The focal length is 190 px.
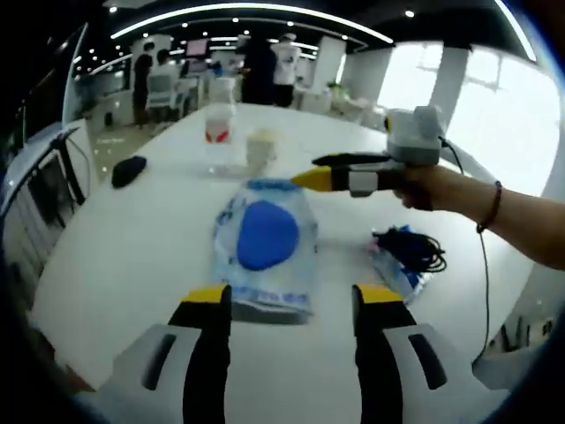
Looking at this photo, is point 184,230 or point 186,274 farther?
point 184,230

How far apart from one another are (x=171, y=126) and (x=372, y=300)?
69.7 cm

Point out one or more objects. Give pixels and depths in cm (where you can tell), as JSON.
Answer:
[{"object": "clear plastic pouch", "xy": [265, 253]}, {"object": "white bench", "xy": [132, 256], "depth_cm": 16.3}, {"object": "bag", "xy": [397, 272], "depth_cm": 20.0}]

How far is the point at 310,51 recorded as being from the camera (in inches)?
173.19

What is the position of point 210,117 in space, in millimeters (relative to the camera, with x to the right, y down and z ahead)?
(-130, -146, 261)

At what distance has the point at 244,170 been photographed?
35.1 centimetres

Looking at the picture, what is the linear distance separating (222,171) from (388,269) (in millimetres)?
324

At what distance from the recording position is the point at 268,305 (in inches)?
6.01

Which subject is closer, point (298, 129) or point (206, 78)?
point (298, 129)

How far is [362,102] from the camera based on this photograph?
275.8 cm

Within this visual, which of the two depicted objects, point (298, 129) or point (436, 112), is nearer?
point (436, 112)

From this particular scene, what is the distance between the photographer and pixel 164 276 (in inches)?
6.37

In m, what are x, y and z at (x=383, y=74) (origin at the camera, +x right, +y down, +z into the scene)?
(2.204, -3.124, 3.196)

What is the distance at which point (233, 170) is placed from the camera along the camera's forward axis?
0.348 meters

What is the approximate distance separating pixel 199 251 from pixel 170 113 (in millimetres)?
2822

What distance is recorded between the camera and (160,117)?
2037 millimetres

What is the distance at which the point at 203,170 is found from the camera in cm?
33.0

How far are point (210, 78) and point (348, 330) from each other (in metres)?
3.797
